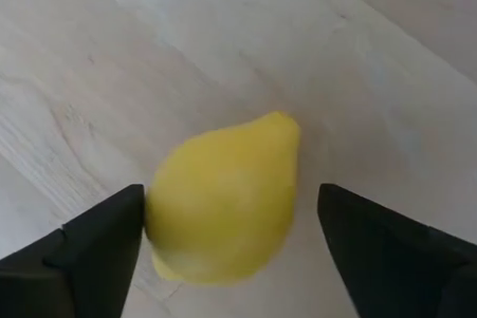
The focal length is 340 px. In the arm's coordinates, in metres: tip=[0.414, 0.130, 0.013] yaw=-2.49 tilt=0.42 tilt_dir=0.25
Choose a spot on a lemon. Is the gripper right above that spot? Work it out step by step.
Lemon: pixel (225, 200)
Spot straight below the gripper: (235, 201)
Offset right in the image ~ 0.002 m
Offset up in the image ~ 0.006 m
Image right, in the arm's axes = (cos(yaw), sin(yaw)) = (cos(-2.49), sin(-2.49)) = (-0.795, -0.606)
Image up, in the arm's axes = (-sin(yaw), cos(yaw)) = (0.606, -0.795)
Move = offset right * image right + offset up * image up = 0.002 * (-0.795, -0.606) + 0.006 * (0.606, -0.795) = (0.002, -0.006) m
Goal = tip + move = (0.414, 0.130) + (0.002, -0.006) = (0.416, 0.124) m
Distance to move = sqrt(0.002**2 + (-0.006)**2) = 0.006 m
Lined up (within 0.02 m)? 0.006 < 0.02, so yes
